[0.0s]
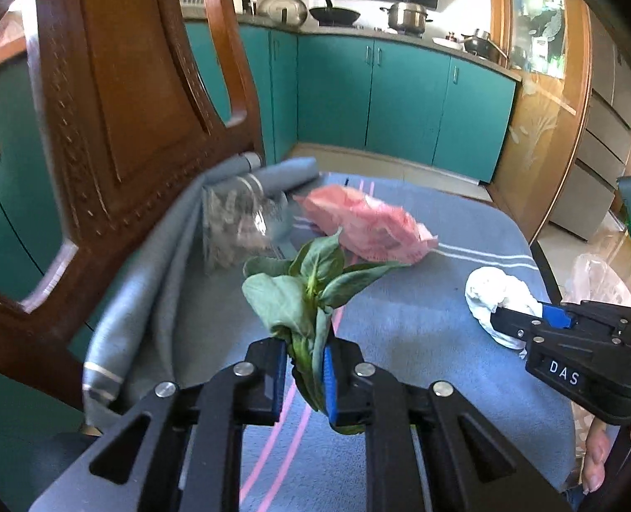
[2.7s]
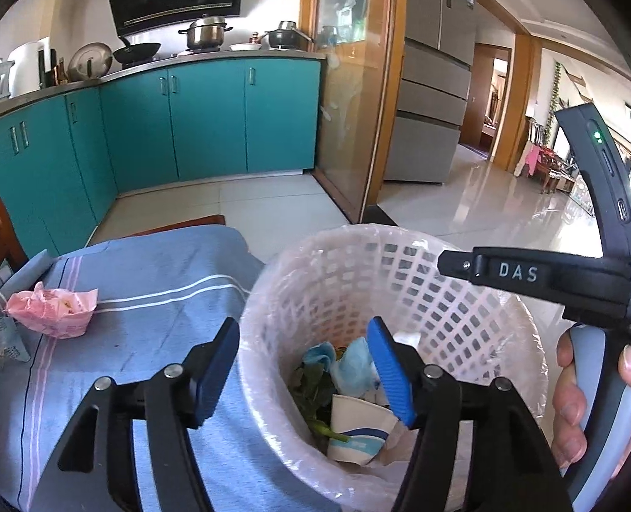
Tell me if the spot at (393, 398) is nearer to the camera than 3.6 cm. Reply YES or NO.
NO

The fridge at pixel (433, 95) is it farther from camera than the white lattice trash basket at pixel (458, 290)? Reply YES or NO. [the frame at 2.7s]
YES

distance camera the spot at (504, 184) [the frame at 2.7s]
234.9 cm

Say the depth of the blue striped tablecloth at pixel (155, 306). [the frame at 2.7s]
21.8 cm

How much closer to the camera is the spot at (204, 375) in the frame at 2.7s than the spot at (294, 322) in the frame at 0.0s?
2.5 cm

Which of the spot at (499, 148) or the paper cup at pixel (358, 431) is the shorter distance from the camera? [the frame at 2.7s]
The paper cup at pixel (358, 431)

